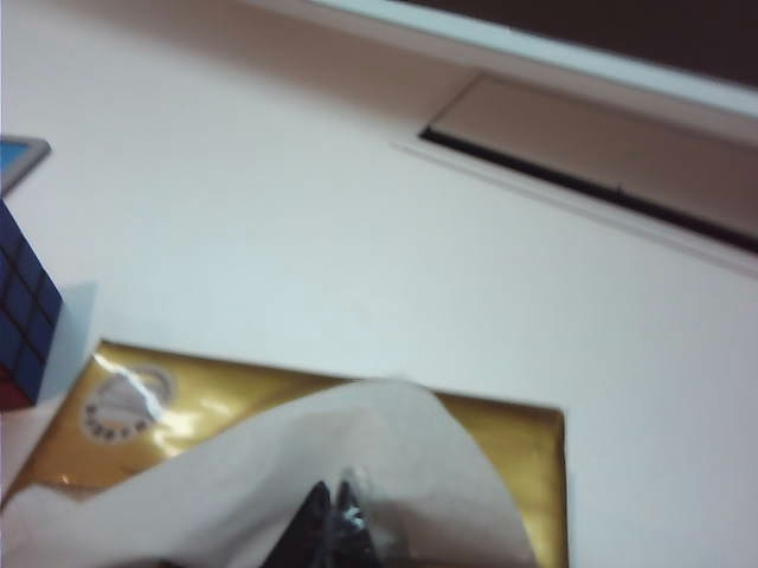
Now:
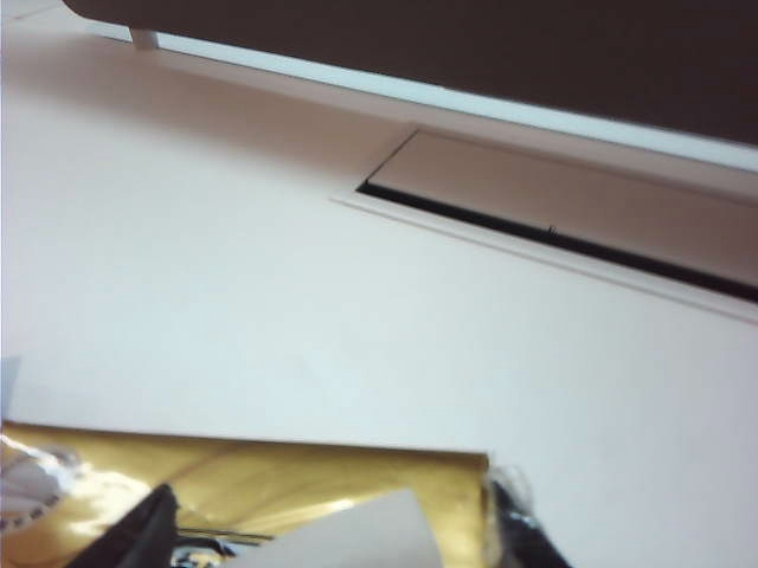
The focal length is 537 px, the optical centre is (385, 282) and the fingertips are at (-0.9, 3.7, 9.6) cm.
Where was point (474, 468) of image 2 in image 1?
[549, 420]
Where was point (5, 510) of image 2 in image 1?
[111, 420]
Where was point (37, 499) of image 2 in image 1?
[140, 413]
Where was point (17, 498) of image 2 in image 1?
[121, 411]
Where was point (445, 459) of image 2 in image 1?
[522, 411]
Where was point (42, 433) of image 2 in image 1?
[140, 354]
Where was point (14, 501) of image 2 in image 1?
[119, 413]
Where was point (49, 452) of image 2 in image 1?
[148, 372]
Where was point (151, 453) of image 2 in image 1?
[243, 379]
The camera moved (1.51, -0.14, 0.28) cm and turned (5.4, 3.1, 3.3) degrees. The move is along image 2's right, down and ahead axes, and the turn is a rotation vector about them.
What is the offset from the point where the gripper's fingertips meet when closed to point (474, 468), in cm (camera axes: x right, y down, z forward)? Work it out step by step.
Same point in image 1: (549, 420)
Lens distortion: small
Without the rotation = (549, 420) rotated by (-5.4, -3.1, -3.3) degrees = (531, 464)
Parallax in x = 531 - 474 = 57 px
Pixels from centre = 531 - 385 = 146 px
Depth = (focal length * move right - pixels from centre * move ahead) / parallax = (537 * 1.51 - 146 * 0.28) / 57 = (810.87 - 40.88) / 57 = 769.99 / 57 = 13.5 cm
Right of the camera = (x - centre x) * depth / focal length = (474 - 385) * 13.5 / 537 = 2.2 cm
Down from the camera = (y - centre y) * depth / focal length = (468 - 282) * 13.5 / 537 = 4.7 cm
From the fingertips = (right, down, depth) - fingertips = (2.2, 4.7, 13.5) - (-0.9, 3.7, 9.6) = (3.1, 1.0, 3.9) cm
Would closing now pinch that exact spot? no
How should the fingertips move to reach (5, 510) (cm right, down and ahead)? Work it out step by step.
Same point in image 1: (111, 420)
Lens distortion: small
Without the rotation = (111, 420) rotated by (-5.4, -3.1, -3.3) degrees = (74, 498)
Parallax in x = 74 - 5 = 69 px
Pixels from centre = 74 - 385 = -311 px
Depth = (focal length * move right - pixels from centre * move ahead) / parallax = (537 * 1.51 - (-311) * 0.28) / 69 = (810.87 - (-87.08)) / 69 = 897.95 / 69 = 13.0 cm
Right of the camera = (x - centre x) * depth / focal length = (5 - 385) * 13.0 / 537 = -9.2 cm
Down from the camera = (y - centre y) * depth / focal length = (510 - 282) * 13.0 / 537 = 5.5 cm
From the fingertips = (right, down, depth) - fingertips = (-9.2, 5.5, 13.0) - (-0.9, 3.7, 9.6) = (-8.3, 1.8, 3.4) cm
Would closing now pinch that exact spot? no
